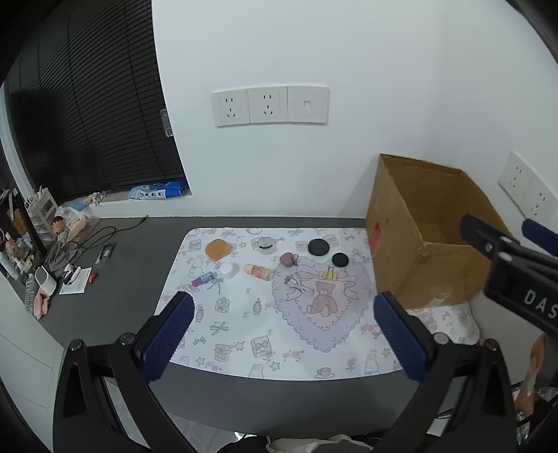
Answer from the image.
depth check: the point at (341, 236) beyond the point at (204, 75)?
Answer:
yes
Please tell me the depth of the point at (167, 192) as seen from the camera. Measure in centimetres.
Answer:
57.7 cm
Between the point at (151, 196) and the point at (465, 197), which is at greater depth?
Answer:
the point at (151, 196)
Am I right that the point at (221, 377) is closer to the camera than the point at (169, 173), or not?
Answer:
yes
